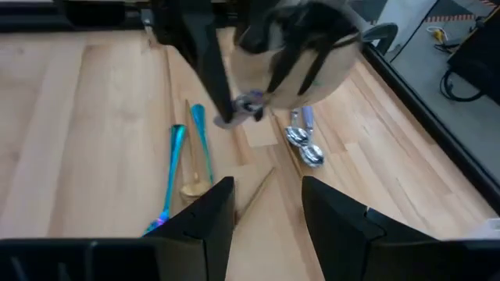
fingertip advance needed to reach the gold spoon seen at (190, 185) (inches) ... 6
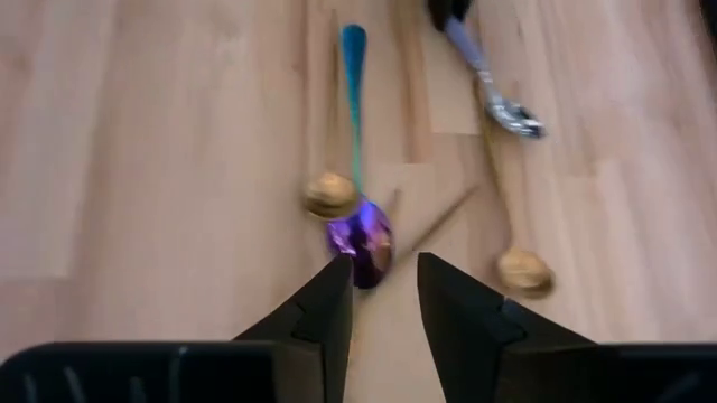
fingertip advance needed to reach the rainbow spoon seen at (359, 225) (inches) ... 4
